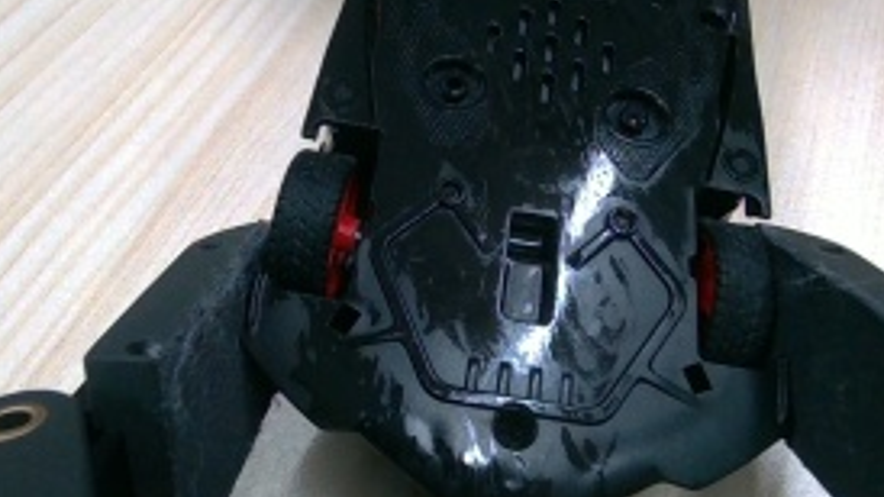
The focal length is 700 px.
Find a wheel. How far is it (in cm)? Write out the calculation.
Location: (314, 237)
Edges: (298, 289), (334, 154)
Apparent span = √((334 − 298)² + (289 − 154)²) = 140 px
True span ≈ 1.7 cm
Depth = focal length × true span ÷ apparent span = 700 × 1.7 ÷ 140 = 8.5 cm
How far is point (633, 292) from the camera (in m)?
0.082
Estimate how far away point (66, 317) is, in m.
0.130
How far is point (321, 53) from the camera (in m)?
0.162
